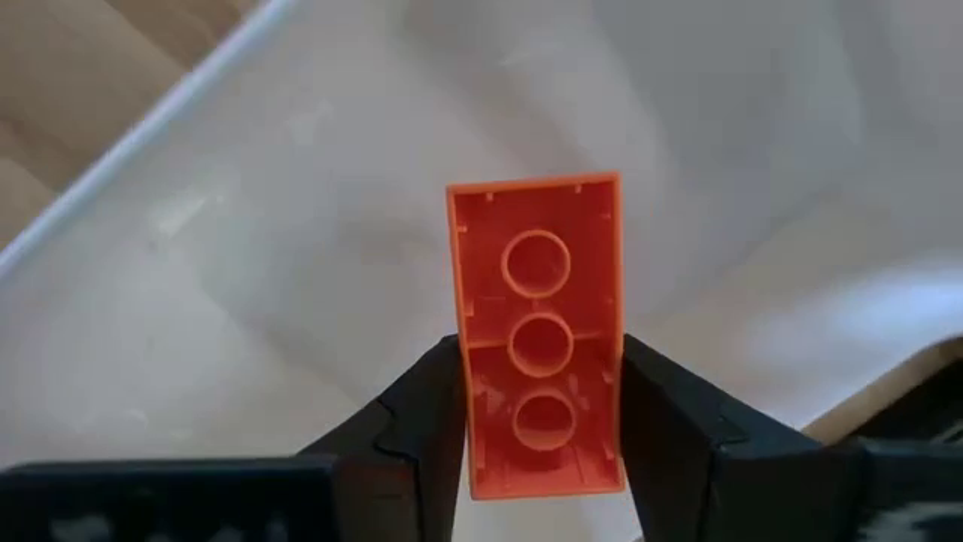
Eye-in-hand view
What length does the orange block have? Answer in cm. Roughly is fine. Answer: 6 cm
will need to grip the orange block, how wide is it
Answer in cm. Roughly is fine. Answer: 3 cm
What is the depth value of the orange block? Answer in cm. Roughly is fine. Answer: 9 cm
